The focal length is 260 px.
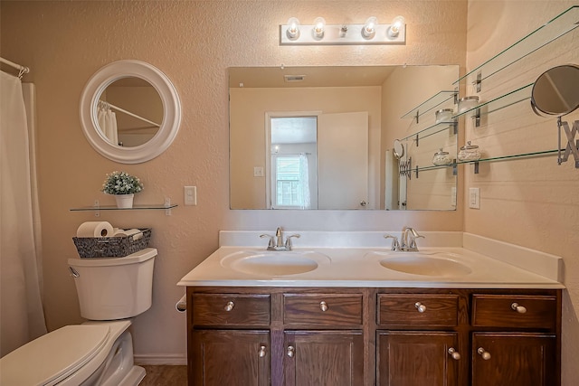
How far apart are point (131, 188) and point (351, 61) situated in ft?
5.17

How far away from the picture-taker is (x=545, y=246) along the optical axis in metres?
1.12

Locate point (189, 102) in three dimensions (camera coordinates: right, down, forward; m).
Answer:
(-0.64, -0.58, 1.66)

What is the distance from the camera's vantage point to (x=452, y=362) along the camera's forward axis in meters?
1.08

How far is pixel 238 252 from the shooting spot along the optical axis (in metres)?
1.54

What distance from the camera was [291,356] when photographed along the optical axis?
1102 millimetres

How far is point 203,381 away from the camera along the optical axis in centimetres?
112

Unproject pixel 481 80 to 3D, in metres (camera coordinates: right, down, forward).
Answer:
(1.09, -0.64, 1.48)

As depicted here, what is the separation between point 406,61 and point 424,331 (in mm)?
1509

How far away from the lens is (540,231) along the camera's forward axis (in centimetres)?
114

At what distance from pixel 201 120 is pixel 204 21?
2.01 feet

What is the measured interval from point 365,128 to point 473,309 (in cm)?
110

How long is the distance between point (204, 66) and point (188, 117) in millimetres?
338

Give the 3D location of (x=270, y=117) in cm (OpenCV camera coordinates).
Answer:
(-12, -48, 166)

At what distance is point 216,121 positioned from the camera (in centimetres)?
166

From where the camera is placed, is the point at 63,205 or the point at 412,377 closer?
the point at 412,377

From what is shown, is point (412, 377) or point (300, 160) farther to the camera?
point (300, 160)

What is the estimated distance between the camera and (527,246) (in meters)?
1.21

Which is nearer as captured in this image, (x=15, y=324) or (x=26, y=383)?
(x=26, y=383)

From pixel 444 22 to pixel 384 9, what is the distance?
0.38 meters

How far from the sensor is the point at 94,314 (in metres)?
1.49
